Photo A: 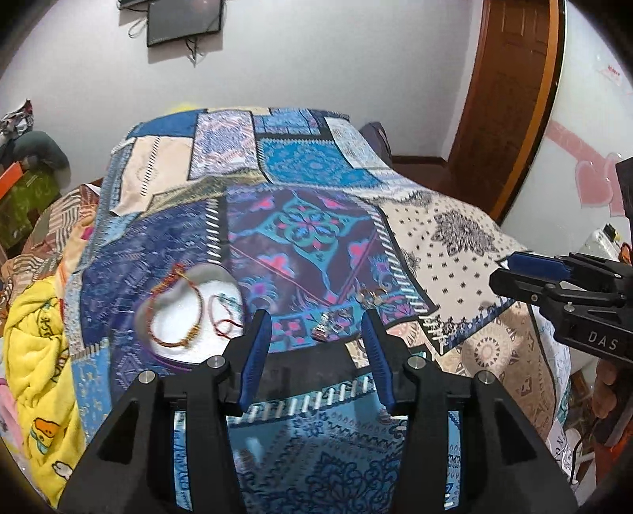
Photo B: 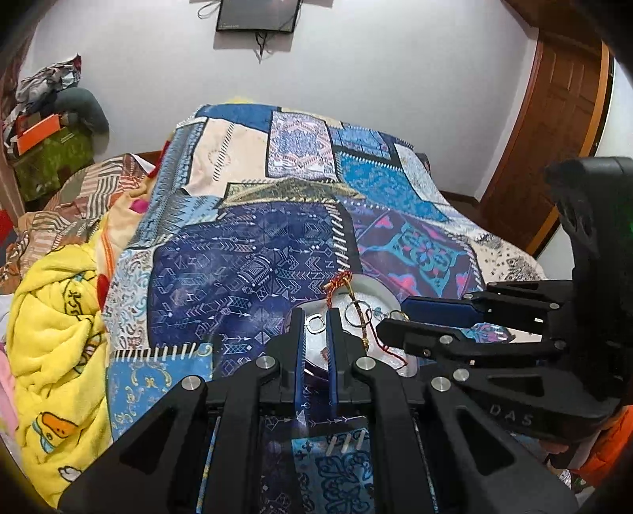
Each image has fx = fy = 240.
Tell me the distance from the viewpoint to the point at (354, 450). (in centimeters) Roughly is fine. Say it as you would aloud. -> twelve centimetres
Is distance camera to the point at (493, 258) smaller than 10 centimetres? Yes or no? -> no
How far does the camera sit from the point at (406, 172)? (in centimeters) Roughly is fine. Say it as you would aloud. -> sixty-six centimetres
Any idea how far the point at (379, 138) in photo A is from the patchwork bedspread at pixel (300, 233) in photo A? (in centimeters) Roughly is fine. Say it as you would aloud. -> one hundred forty-three centimetres
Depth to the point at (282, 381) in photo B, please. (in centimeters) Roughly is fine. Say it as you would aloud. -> eight centimetres
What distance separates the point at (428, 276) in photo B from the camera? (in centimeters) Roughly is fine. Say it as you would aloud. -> twenty-six centimetres
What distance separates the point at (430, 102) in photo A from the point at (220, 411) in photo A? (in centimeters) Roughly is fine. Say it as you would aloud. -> two hundred twelve centimetres
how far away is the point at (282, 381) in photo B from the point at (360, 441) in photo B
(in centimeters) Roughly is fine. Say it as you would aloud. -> ten centimetres
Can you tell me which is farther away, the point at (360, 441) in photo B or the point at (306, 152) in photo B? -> the point at (306, 152) in photo B
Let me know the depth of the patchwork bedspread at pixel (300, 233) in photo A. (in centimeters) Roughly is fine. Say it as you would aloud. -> twenty-seven centimetres
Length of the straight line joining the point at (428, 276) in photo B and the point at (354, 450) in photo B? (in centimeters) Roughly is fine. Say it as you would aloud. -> twenty centimetres
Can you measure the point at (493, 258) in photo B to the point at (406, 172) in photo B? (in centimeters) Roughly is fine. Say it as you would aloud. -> forty-two centimetres
